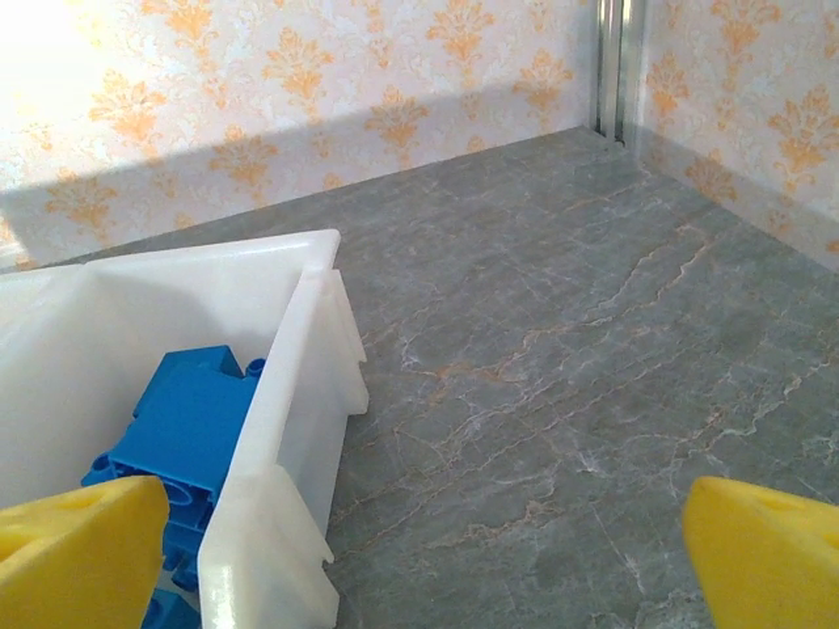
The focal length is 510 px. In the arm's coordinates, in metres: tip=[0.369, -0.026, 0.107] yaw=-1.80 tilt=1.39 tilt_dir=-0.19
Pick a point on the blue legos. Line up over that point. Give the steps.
Blue legos: at (185, 419)
Spot straight below the gripper: below the picture
Offset right in the picture: about -0.081 m
Offset up in the picture: about 0.054 m
Picture right, in the arm's axes = (cos(yaw), sin(yaw)) = (cos(-1.80), sin(-1.80)) = (-0.227, -0.974)
Picture up, in the arm's axes = (-sin(yaw), cos(yaw)) = (0.974, -0.227)
Move = offset right * picture right + offset up * picture up = -0.081 * (-0.227, -0.974) + 0.054 * (0.974, -0.227) = (0.071, 0.067) m
New position = tip + move = (0.369, -0.026) + (0.071, 0.067) = (0.440, 0.041) m
Length of the move = sqrt(0.071^2 + 0.067^2) = 0.098 m
Lined up before moving (within 0.02 m)? 0.098 >= 0.02, so no
